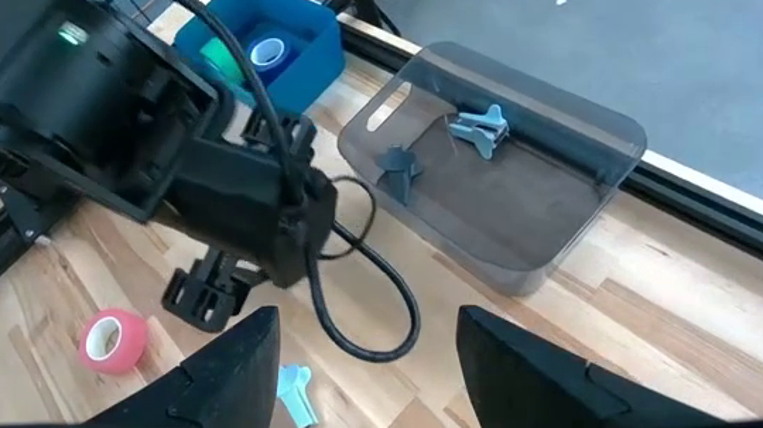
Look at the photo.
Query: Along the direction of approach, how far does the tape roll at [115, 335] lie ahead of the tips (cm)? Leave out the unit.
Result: 31.1
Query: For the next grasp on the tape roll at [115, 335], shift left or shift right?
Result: left
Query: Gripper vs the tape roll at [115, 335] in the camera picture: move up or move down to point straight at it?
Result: down
